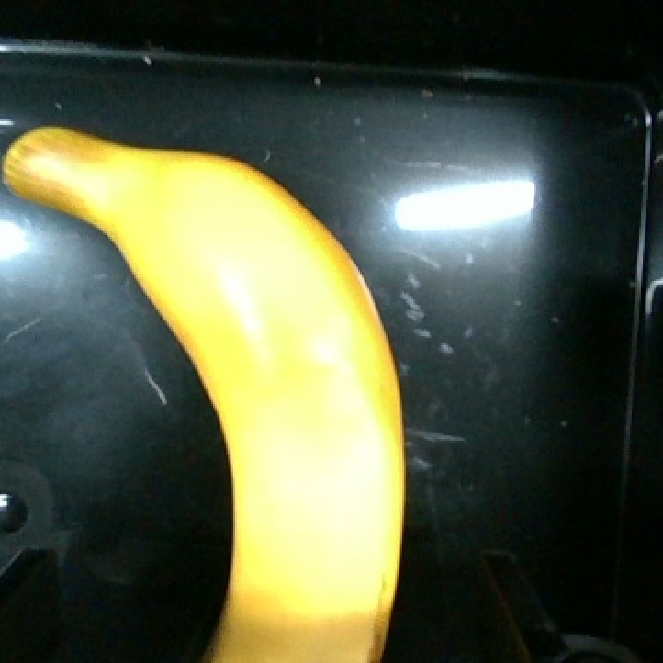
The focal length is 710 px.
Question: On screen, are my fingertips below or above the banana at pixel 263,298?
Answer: The fingertips appear below the banana at pixel 263,298 in the picture.

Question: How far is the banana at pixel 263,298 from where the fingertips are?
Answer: 7.7 cm away.

